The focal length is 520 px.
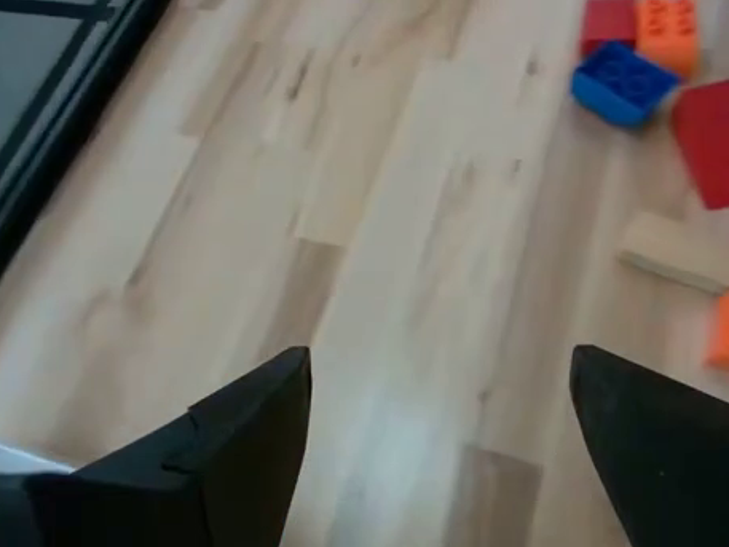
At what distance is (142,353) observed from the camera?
308 millimetres

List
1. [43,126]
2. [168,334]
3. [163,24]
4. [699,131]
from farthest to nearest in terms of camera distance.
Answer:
[163,24] > [43,126] > [168,334] > [699,131]

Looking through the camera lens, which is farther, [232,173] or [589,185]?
[232,173]

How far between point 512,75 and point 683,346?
0.192 metres

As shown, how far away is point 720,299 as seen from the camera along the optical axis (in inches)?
9.24

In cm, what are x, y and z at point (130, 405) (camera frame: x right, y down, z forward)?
(-13.2, 7.5, 29.6)

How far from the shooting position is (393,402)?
0.858 ft

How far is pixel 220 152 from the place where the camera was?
1.169ft

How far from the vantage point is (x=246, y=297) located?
306 millimetres

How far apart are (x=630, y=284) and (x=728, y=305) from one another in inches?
1.74

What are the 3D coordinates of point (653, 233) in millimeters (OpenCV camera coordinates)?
(143, -20, 248)

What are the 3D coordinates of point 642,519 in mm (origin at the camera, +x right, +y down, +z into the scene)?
(44, 39, 79)

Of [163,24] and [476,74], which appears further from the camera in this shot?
[163,24]

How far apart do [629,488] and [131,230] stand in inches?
13.25

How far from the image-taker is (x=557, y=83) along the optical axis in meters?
0.315

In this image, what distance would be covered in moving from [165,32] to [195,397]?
299 mm

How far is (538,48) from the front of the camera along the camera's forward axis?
32.9 centimetres

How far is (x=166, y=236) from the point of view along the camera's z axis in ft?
1.110

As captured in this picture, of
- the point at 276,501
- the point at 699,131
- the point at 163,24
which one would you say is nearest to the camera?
the point at 276,501

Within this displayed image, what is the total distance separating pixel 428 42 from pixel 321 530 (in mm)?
307

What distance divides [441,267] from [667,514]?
216mm

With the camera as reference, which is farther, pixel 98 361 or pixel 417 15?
pixel 417 15

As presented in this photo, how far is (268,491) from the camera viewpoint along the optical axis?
0.081 m
